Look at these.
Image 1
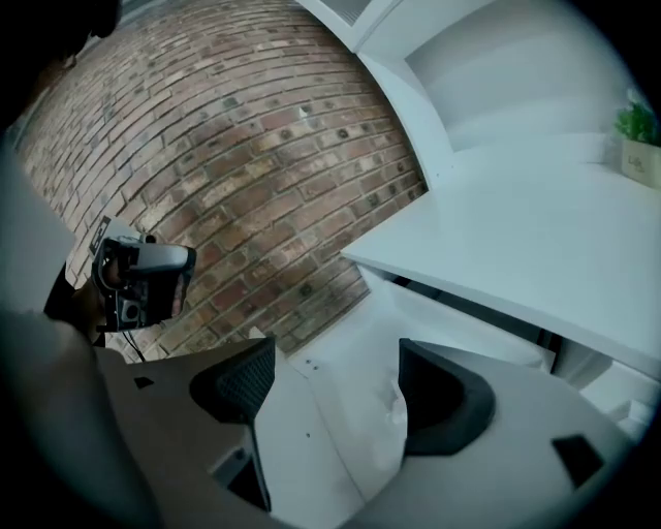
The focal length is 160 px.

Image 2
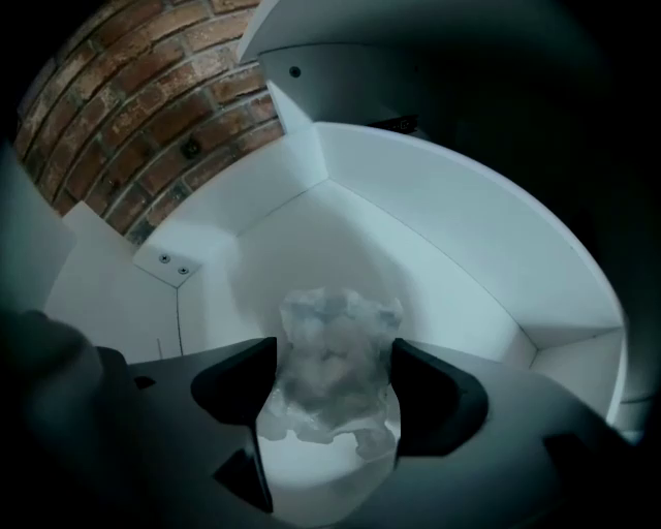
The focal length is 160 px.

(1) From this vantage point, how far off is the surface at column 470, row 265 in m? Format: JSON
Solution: {"value_m": 0.109}
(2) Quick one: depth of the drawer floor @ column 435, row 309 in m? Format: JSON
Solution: {"value_m": 0.106}
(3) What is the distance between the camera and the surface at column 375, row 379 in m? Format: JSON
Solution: {"value_m": 0.072}
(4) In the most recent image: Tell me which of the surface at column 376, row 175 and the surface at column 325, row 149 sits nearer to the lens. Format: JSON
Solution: {"value": "surface at column 376, row 175"}
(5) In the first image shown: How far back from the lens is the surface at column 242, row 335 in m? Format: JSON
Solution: {"value_m": 0.403}
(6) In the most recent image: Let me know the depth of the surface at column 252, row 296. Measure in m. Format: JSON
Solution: {"value_m": 0.142}
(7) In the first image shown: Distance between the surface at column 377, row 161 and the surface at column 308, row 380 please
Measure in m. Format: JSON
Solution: {"value_m": 0.675}
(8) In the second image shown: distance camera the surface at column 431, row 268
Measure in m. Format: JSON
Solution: {"value_m": 0.125}
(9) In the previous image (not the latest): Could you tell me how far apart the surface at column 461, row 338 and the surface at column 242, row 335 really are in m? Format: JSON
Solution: {"value_m": 0.534}
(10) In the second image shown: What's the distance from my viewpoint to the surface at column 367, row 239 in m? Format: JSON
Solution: {"value_m": 0.149}
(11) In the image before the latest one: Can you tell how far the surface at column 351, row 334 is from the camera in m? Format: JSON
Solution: {"value_m": 0.331}
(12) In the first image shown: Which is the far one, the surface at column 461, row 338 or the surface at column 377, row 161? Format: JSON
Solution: {"value": "surface at column 377, row 161"}
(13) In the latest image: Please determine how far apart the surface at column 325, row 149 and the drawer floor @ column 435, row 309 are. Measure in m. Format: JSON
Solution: {"value_m": 0.209}
